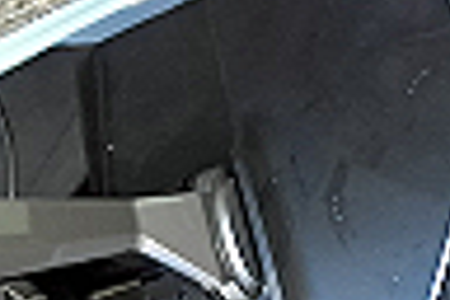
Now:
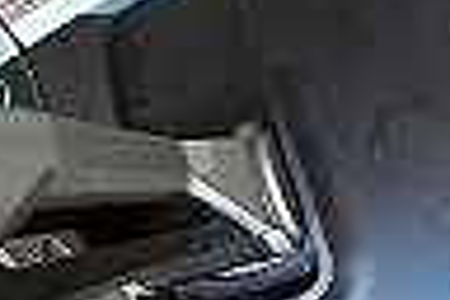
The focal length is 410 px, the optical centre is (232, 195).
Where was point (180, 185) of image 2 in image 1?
[127, 243]
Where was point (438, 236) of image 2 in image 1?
[390, 292]
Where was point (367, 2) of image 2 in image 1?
[333, 59]
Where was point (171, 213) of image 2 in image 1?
[121, 268]
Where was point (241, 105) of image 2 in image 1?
[207, 149]
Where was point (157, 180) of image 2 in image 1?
[102, 245]
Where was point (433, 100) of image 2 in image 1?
[390, 159]
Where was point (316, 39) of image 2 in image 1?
[283, 91]
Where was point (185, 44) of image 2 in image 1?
[159, 82]
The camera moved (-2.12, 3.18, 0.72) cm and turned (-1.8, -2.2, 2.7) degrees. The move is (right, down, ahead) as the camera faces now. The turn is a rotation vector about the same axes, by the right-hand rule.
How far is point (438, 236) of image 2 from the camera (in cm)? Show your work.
Match in image 1: (390, 292)
Lens distortion: small
With the camera's turn undone = (390, 292) rotated by (1.8, 2.2, -2.7) degrees = (411, 272)
Shift in y = 272 - 236 = 36 px
Pixels from centre = 272 - 195 = 77 px
Depth = (focal length * move down - pixels from centre * move ahead) / shift = (410 * 3.18 - 77 * 0.72) / 36 = (1303.8 - 55.44) / 36 = 1248.36 / 36 = 34.7 cm
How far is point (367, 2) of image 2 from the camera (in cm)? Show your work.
Match in image 1: (333, 59)
Lens distortion: small
With the camera's turn undone = (333, 59) rotated by (1.8, 2.2, -2.7) degrees = (344, 38)
Shift in y = 38 - 2 = 36 px
Pixels from centre = 38 - 195 = -157 px
Depth = (focal length * move down - pixels from centre * move ahead) / shift = (410 * 3.18 - (-157) * 0.72) / 36 = (1303.8 - (-113.04)) / 36 = 1416.84 / 36 = 39.4 cm
